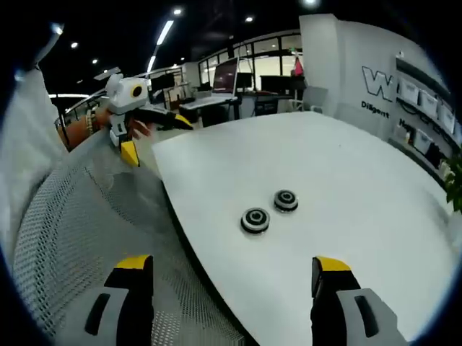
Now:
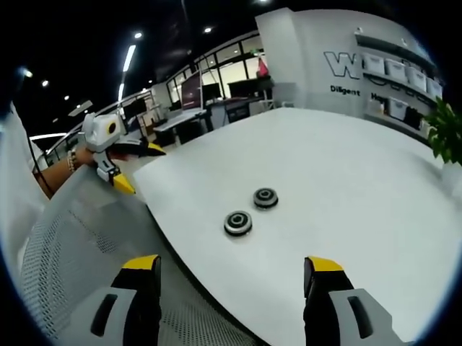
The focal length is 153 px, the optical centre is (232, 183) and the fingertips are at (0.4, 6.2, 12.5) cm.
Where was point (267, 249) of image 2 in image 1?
[280, 252]
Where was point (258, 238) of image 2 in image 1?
[273, 239]
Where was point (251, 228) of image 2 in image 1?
[268, 228]
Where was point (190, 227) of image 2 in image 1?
[205, 214]
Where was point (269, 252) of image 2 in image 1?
[281, 256]
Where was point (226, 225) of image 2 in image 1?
[243, 220]
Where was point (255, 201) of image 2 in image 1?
[276, 201]
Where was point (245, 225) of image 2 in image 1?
[263, 224]
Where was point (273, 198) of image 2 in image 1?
[293, 202]
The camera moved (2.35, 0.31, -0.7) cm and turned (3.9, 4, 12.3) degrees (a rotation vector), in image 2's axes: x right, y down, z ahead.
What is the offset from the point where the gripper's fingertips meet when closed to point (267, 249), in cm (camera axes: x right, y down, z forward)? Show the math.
Match in image 1: (280, 252)
Lens distortion: too large to triangulate
Estimated depth ≈ 19.1 cm
Right of the camera ≈ 4.7 cm
Down from the camera ≈ 9.0 cm
Offset = (right, down, depth) - fingertips = (4.7, 9.0, 19.1) - (0.4, 6.2, 12.5) = (4.3, 2.8, 6.6) cm
If I closed now, would that point be between the fingertips? no
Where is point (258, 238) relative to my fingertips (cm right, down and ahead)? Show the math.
Match in image 1: (273, 239)
Lens distortion: too large to triangulate
Estimated depth ≈ 20.9 cm
Right of the camera ≈ 3.8 cm
Down from the camera ≈ 7.9 cm
Offset = (right, down, depth) - fingertips = (3.8, 7.9, 20.9) - (0.4, 6.2, 12.5) = (3.4, 1.7, 8.4) cm
If I closed now, would that point be between the fingertips? no
